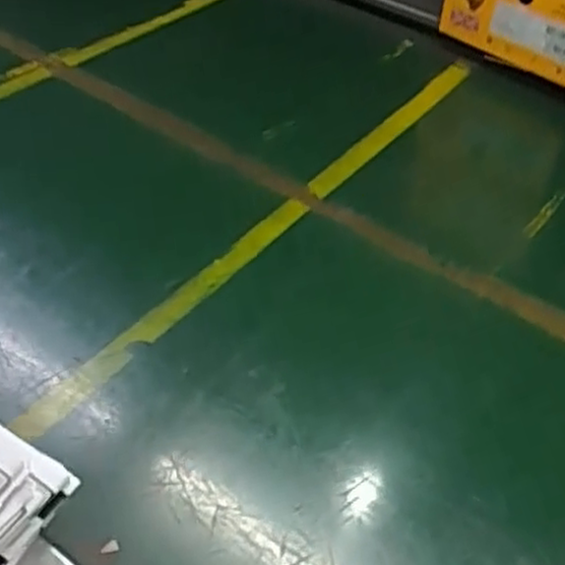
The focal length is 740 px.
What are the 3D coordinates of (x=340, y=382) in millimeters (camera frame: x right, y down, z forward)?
(42, 73, 546)

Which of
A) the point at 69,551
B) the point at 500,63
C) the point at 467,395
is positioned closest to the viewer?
the point at 69,551

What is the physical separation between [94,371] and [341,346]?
0.18 m

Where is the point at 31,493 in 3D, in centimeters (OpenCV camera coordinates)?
(-13.3, 11.1, 39.8)

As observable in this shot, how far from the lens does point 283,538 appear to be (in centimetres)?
45.5

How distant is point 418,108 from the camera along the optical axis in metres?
0.83

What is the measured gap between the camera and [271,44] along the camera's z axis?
1066mm

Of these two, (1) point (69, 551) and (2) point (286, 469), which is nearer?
(1) point (69, 551)

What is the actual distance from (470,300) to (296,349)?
0.15 m

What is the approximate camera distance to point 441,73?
2.966ft

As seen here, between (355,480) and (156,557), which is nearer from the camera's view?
(156,557)

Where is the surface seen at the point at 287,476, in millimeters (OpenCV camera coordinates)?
(4, 126, 485)

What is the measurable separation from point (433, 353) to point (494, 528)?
5.51 inches

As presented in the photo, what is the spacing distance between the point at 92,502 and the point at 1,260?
0.27m

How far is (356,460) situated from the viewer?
49.7 cm

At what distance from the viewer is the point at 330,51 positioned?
106.8cm

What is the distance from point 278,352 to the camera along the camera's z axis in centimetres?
56.9

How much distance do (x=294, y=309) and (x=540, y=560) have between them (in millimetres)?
255

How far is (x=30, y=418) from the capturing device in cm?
49.9

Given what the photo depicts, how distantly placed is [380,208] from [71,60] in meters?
0.41

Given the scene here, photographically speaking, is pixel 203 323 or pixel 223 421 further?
pixel 203 323

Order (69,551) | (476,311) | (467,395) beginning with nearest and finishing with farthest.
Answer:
(69,551)
(467,395)
(476,311)

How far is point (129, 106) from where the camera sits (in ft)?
2.61
